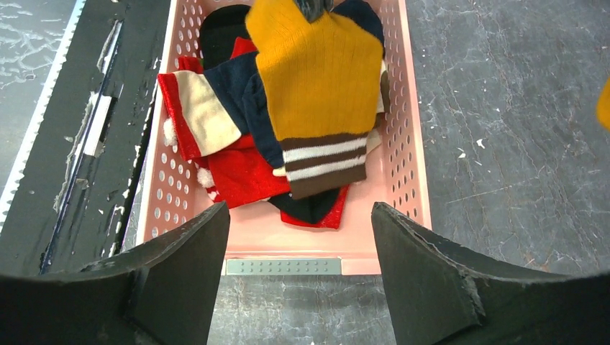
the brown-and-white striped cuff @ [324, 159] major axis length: 7.1 centimeters
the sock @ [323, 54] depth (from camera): 19.9 centimeters
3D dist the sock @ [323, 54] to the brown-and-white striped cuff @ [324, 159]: 9.0 centimeters
